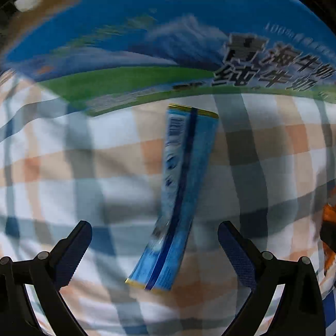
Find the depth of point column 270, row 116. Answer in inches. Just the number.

5.5

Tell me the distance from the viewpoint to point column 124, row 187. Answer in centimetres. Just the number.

14.3

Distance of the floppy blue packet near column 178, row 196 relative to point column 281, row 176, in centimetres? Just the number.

11.6

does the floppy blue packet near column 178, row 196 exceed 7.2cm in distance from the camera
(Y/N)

Y

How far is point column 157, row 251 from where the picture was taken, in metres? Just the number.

0.133

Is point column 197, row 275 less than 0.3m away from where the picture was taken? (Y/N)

Y

